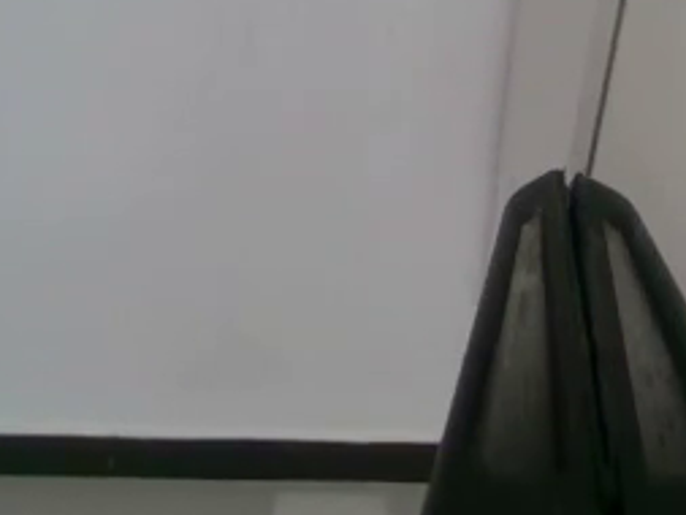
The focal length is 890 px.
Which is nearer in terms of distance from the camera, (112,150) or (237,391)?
(112,150)

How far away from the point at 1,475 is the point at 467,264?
0.631 m

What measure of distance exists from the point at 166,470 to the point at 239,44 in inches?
22.44

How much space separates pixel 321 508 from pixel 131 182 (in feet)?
1.549

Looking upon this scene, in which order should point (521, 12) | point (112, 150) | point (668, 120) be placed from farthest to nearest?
1. point (112, 150)
2. point (521, 12)
3. point (668, 120)

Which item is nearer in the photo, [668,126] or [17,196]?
[668,126]

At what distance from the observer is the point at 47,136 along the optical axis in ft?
2.748

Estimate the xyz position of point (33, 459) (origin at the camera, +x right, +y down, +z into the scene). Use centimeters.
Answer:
(-35.4, 23.6, 111.7)

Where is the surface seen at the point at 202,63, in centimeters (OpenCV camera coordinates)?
(-11.6, -16.4, 77.9)

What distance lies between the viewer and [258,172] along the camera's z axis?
0.841m

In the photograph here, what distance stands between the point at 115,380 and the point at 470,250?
17.00 inches

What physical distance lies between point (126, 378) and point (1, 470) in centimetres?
22.4

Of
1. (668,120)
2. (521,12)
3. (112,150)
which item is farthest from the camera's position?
(112,150)

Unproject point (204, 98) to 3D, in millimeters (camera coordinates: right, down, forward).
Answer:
(-116, -138, 799)

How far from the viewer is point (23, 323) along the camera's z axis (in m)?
0.990

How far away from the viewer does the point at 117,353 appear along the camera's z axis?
100.9 centimetres

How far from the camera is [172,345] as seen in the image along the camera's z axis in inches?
39.29

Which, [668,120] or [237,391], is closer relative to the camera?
[668,120]

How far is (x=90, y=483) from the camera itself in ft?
3.707

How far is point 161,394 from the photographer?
3.439 ft

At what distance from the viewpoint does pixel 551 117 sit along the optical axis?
0.486m

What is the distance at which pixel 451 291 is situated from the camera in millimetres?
914

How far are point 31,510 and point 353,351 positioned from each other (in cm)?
43.5
